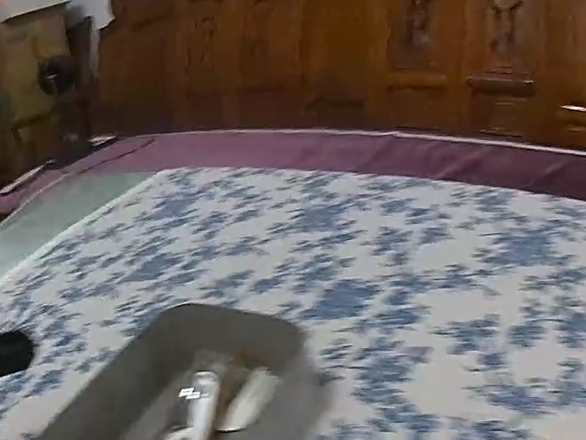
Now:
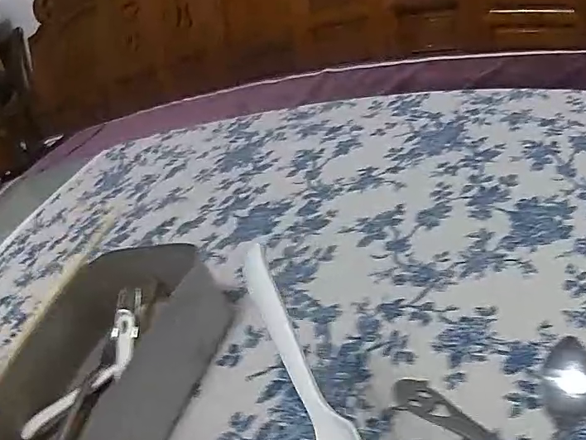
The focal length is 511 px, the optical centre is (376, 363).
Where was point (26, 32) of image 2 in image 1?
[97, 23]
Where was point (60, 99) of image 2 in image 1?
[119, 99]
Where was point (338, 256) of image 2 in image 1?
[431, 360]
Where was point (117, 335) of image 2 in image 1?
[191, 397]
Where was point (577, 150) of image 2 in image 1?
out of view
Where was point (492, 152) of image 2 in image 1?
[579, 274]
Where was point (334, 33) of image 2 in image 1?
[407, 97]
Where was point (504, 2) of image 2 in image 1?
[578, 100]
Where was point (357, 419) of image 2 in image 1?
out of view
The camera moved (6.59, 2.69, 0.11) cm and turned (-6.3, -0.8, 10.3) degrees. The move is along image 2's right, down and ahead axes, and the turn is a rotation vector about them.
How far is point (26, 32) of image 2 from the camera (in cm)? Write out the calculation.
Same point in image 1: (97, 23)
Lens distortion: too large to triangulate
Estimated depth ≈ 134.1 cm
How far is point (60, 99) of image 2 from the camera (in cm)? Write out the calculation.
Same point in image 1: (119, 99)
Lens distortion: too large to triangulate
Estimated depth ≈ 145.2 cm
